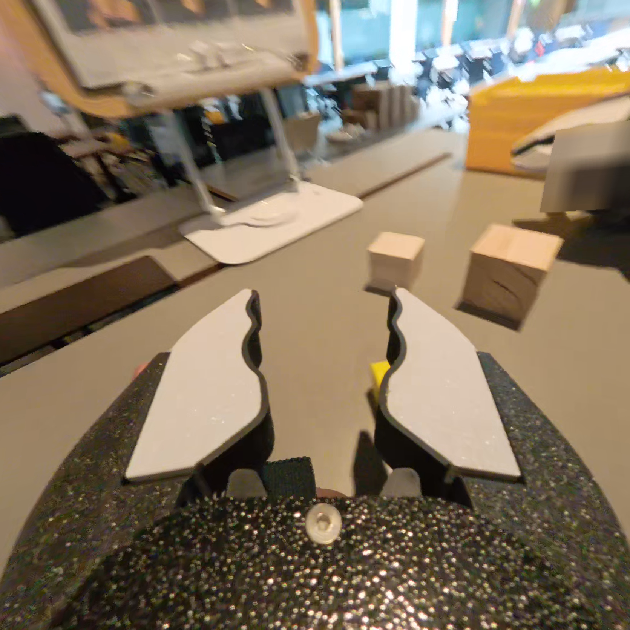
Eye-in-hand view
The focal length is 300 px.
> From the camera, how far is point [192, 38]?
33.6 cm
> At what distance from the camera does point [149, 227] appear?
164.7 cm
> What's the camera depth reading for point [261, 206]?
44.7 cm
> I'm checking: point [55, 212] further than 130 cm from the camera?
yes
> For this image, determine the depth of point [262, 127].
242.7 cm
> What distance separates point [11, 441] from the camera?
21.2 cm
